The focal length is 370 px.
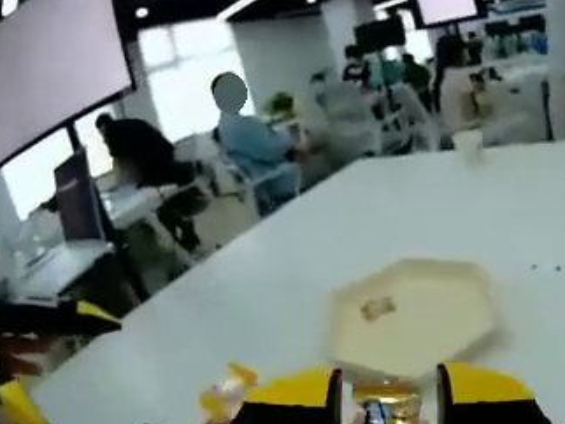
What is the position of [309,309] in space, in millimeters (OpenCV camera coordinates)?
(35, 139, 523)

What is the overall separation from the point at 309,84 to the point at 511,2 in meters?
3.697

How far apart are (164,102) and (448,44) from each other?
4019 millimetres

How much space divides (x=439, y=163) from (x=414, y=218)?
344 millimetres

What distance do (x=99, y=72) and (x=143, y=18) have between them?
480.8 centimetres

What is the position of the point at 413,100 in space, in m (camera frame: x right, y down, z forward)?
(0.782, -0.691, 2.109)

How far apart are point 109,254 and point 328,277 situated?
1.809 feet

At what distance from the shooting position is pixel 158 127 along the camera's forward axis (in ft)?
16.050

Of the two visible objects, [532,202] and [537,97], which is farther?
[537,97]

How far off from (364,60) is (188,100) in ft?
8.598

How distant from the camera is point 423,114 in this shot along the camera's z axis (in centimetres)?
209.3

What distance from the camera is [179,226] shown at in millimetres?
2602

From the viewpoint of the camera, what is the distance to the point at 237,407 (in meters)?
0.383

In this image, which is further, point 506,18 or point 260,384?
point 506,18

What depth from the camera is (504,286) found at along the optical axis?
1.285ft

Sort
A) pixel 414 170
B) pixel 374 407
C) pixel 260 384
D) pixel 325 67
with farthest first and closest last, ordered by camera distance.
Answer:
pixel 325 67 → pixel 414 170 → pixel 260 384 → pixel 374 407

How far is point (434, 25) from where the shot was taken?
247.6 cm

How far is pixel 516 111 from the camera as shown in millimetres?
2163

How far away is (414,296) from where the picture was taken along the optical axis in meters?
0.444

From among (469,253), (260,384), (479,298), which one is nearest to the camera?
(479,298)

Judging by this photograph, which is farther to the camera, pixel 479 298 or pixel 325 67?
pixel 325 67

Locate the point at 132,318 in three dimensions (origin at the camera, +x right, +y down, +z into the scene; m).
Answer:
(-0.319, 0.212, 0.703)

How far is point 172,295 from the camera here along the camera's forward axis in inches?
29.07
